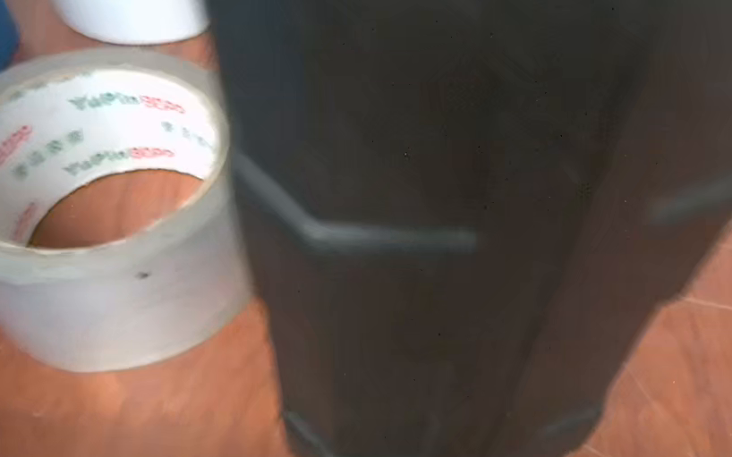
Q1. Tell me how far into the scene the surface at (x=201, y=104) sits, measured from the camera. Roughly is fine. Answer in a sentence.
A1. Measured from the camera, the surface at (x=201, y=104) is 23 cm away.

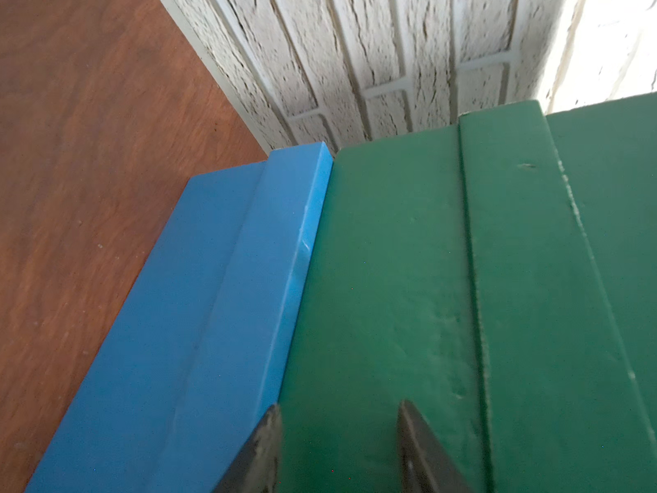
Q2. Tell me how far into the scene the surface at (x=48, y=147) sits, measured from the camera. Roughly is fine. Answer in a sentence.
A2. Measured from the camera, the surface at (x=48, y=147) is 15 cm away.

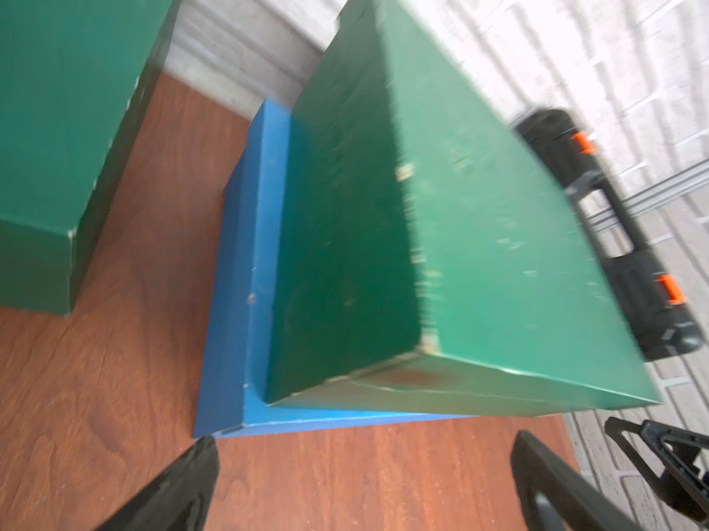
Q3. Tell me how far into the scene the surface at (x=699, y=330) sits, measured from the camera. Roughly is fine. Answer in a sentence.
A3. Measured from the camera, the surface at (x=699, y=330) is 34 cm away.

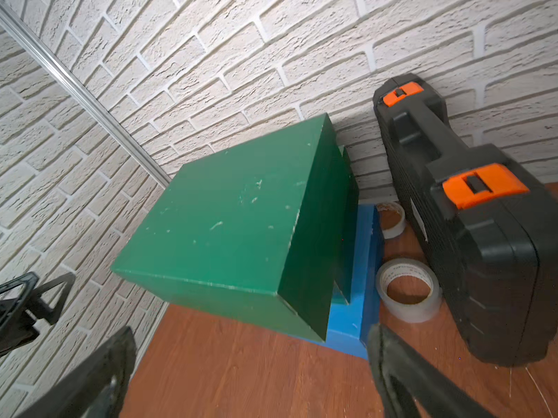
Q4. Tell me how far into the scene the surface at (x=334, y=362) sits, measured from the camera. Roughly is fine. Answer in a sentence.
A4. Measured from the camera, the surface at (x=334, y=362) is 46 cm away.

